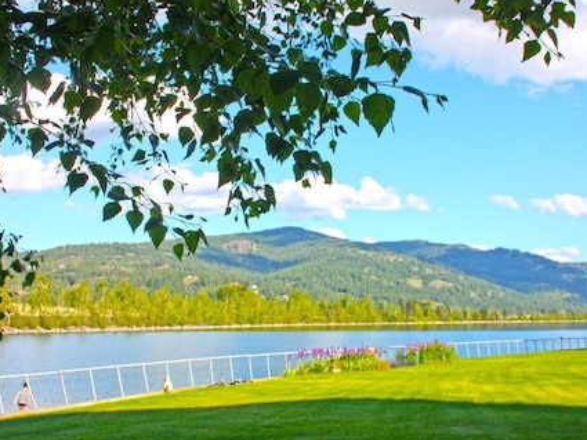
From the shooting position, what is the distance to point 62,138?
2840 mm

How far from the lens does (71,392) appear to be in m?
26.7

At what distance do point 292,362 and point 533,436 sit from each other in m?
21.0

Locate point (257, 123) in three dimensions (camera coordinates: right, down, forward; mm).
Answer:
(-127, -343, 2259)

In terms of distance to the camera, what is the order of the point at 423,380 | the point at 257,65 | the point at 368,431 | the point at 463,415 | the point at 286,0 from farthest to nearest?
the point at 423,380 > the point at 463,415 > the point at 368,431 > the point at 286,0 > the point at 257,65

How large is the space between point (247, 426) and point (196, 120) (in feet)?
25.0

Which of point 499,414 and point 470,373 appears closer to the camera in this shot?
point 499,414

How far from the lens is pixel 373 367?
25.6 meters

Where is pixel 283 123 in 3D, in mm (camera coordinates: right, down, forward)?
(-32, -322, 2121)

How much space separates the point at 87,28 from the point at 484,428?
7.52 meters

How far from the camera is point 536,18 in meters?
2.96

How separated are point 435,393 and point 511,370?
7346mm

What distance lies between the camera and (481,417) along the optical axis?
9454mm

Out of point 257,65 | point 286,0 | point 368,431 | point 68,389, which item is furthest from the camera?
point 68,389

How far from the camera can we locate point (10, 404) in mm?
24829

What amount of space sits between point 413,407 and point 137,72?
949 centimetres

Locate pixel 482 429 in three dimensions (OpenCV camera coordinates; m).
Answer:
(2.47, 2.74, 8.06)

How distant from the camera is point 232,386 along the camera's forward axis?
19.4m

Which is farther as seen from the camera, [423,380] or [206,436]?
[423,380]

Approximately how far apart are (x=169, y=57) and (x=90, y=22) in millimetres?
658

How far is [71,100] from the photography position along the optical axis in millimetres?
2715

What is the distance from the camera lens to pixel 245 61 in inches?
88.9

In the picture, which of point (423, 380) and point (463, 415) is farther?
point (423, 380)
